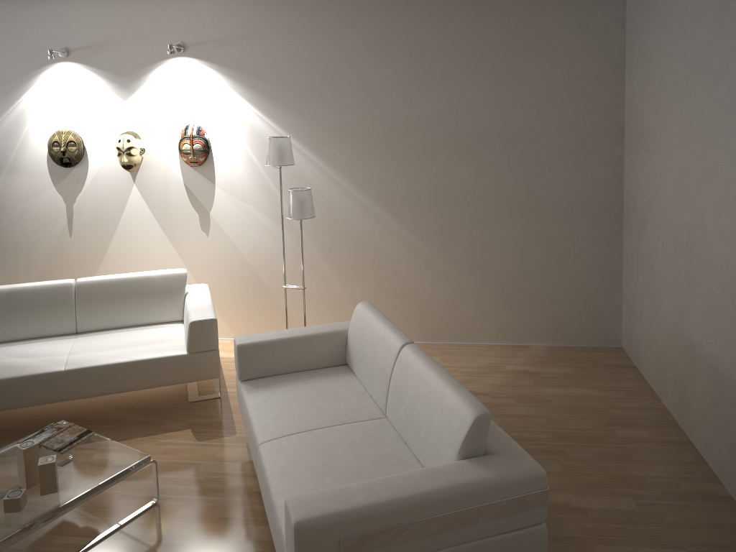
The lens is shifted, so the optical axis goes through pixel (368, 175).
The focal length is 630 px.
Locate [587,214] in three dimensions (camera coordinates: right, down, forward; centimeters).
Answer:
(163, 29, 468)

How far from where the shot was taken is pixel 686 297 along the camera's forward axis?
3449mm

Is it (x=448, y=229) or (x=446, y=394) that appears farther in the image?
(x=448, y=229)

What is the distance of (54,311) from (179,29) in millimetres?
2263

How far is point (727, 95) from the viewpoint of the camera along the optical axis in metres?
2.90

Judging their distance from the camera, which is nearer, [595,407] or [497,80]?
[595,407]

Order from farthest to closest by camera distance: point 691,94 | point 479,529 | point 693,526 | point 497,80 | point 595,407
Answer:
point 497,80, point 595,407, point 691,94, point 693,526, point 479,529

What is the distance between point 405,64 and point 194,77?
5.46ft

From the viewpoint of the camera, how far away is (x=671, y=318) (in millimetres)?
3677

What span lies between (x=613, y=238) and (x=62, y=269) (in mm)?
4431

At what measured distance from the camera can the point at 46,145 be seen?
5168mm

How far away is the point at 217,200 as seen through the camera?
503 cm

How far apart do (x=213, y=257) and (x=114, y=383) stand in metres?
1.49

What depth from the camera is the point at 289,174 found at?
4.93 m

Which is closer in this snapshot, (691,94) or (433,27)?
(691,94)

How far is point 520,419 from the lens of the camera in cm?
369

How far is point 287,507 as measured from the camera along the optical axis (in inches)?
79.4

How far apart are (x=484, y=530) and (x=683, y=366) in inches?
76.6

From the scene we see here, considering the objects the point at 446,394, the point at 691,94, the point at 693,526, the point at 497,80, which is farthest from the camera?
the point at 497,80

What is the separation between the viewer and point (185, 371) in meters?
3.86

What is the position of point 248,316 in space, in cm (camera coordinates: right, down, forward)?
(-97, 115, 510)

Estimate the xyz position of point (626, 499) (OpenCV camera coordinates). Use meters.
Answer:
(1.20, 1.50, 2.92)

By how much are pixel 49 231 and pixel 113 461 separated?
9.51 ft
